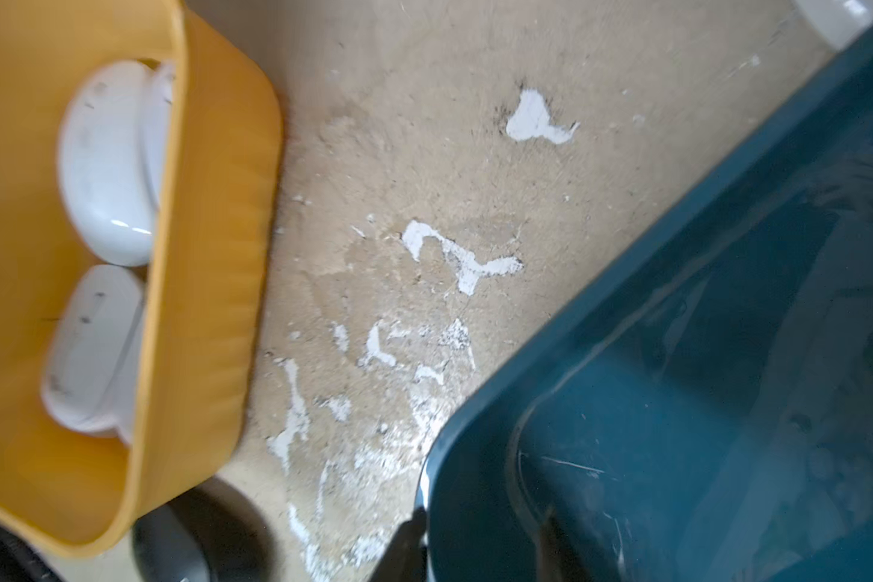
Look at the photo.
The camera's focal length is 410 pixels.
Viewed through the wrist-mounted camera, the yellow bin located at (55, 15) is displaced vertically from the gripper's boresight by 12.2 cm up.
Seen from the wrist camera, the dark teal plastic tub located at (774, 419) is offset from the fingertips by 11.2 cm to the right.
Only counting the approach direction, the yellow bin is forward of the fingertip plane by 18.6 cm.
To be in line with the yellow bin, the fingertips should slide 22.0 cm to the left.
